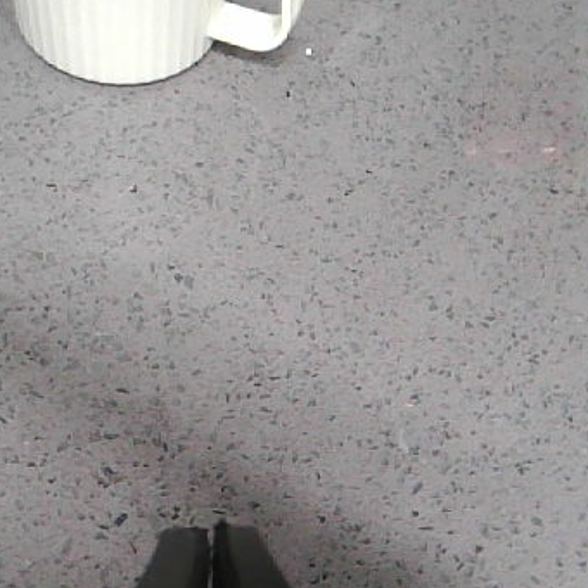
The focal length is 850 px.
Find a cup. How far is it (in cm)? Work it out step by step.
Pixel: (115, 37)
Endpoints: (25, 37), (286, 37)
Size in pixels = 286 - 25 = 261 px
Actual size ≈ 9.0 cm
Depth = focal length · actual size / size in pixels = 850 · 9.0 / 261 = 29.3 cm
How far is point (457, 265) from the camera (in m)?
0.272
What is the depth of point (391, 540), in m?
0.224
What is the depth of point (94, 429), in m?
0.234
